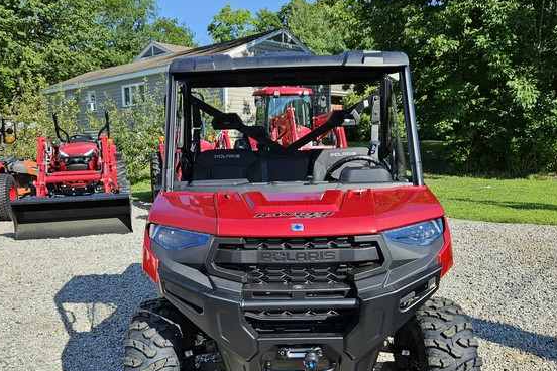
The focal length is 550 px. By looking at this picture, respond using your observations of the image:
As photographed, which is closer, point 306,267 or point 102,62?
point 306,267

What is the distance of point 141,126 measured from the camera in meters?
16.0

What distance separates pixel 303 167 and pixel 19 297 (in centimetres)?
361

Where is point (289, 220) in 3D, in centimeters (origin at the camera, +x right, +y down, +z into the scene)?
(5, 15, 239)

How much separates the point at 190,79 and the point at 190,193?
751mm

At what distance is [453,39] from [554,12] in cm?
283

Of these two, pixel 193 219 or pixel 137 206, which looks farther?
pixel 137 206

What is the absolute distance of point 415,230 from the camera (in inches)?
98.1

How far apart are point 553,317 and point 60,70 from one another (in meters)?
30.8

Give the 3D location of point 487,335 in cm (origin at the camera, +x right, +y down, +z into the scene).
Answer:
(166, 119, 429)

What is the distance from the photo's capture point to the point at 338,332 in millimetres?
2377

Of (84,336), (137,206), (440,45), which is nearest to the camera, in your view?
(84,336)

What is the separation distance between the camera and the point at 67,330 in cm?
453

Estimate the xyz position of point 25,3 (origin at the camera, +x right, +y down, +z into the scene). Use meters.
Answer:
(-13.18, -9.45, 29.01)

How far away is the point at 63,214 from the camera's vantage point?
831cm

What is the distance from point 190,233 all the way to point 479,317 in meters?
3.22

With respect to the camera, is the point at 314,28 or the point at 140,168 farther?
the point at 314,28

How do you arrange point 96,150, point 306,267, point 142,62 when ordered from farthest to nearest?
1. point 142,62
2. point 96,150
3. point 306,267

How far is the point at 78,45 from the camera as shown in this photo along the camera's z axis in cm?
3308

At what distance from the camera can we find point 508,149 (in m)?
17.0

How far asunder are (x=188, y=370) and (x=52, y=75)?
31.3m

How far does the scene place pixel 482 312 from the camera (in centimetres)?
484

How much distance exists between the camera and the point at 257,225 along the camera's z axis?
2.37m
